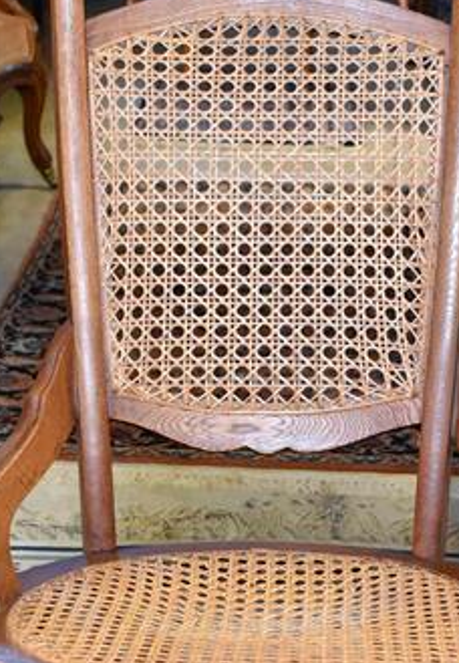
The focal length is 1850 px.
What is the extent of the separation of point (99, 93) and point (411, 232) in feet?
1.33

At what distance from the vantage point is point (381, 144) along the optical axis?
2232 mm

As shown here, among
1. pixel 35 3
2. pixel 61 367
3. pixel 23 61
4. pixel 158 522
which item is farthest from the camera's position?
pixel 35 3

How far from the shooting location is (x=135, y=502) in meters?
3.47

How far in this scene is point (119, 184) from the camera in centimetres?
225

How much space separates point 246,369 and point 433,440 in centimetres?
27

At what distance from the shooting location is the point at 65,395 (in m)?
2.19

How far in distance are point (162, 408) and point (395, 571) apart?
1.16 ft

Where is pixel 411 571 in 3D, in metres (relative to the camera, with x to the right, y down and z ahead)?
(0.21, 0.27, 2.10)

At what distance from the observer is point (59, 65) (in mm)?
2185

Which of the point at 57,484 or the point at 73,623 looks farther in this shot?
the point at 57,484

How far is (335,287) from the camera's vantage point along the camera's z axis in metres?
2.26

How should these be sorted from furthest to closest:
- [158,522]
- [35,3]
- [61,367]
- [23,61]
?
[35,3]
[23,61]
[158,522]
[61,367]

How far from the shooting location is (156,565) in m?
2.11

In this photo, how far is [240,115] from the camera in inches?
89.0

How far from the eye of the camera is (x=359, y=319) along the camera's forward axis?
88.4 inches

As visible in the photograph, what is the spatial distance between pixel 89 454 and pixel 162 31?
0.51 meters

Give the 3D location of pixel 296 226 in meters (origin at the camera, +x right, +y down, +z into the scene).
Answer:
(0.08, -0.13, 2.28)

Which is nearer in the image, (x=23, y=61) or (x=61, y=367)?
(x=61, y=367)

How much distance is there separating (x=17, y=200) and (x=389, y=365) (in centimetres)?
346

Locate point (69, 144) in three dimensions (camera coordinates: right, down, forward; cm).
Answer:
(-19, -22, 220)

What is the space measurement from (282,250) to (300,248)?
22 millimetres

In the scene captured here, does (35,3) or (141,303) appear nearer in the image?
(141,303)
